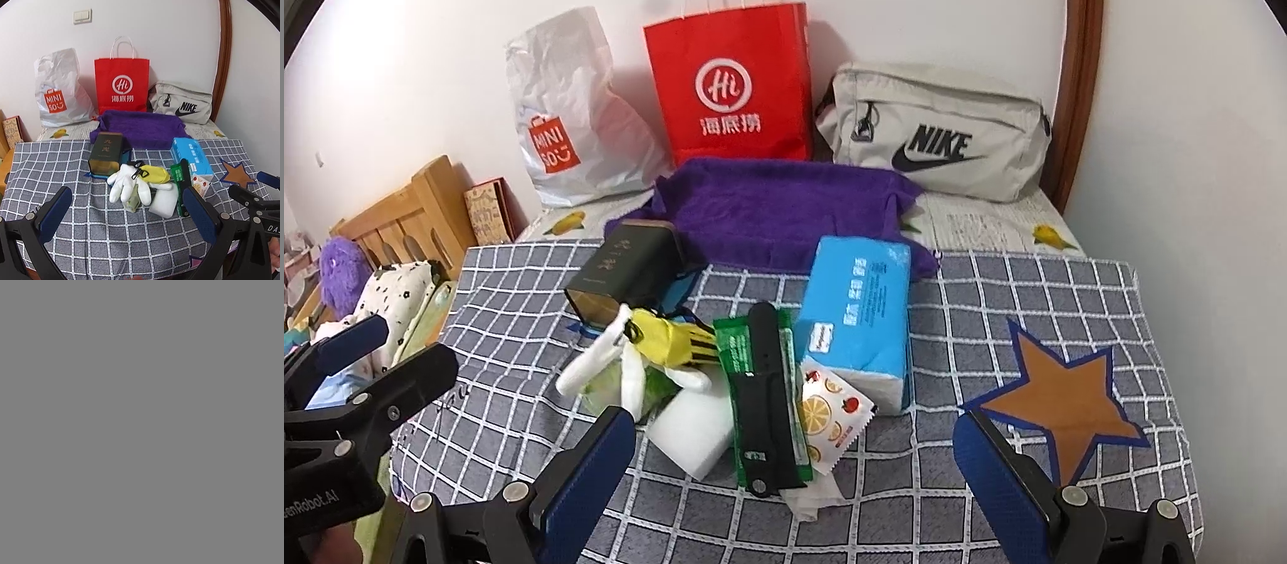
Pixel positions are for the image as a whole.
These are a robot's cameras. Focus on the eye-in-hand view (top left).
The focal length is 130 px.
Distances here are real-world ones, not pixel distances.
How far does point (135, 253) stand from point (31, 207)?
0.887ft

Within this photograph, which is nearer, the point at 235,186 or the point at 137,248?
the point at 235,186

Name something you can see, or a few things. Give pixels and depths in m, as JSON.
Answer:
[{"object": "dark tea box", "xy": [106, 156], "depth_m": 0.320}, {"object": "white sponge block", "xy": [165, 203], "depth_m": 0.263}, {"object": "white glove", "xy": [128, 185], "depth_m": 0.247}, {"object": "yellow sock", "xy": [157, 173], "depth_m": 0.262}, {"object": "Miniso bag", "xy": [61, 90], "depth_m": 0.405}, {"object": "purple towel", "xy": [141, 127], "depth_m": 0.554}]

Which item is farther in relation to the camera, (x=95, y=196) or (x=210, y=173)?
(x=210, y=173)

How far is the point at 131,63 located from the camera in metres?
0.484

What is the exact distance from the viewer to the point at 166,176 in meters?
0.258

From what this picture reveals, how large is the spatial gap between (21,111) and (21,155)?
444 millimetres

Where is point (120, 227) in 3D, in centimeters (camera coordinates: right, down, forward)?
(-3.8, 18.5, 23.5)

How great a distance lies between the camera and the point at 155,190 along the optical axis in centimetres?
31.0

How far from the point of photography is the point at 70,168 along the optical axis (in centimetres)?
34.1

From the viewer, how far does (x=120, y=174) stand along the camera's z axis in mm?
294

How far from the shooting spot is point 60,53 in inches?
12.86

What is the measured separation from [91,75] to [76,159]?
44.7 centimetres

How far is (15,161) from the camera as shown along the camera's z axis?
0.324m

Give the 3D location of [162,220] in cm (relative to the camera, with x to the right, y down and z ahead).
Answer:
(5.5, 17.8, 25.8)

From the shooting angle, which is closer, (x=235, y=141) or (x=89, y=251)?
(x=89, y=251)

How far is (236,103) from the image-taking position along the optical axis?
622 mm

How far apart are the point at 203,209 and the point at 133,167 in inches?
9.49
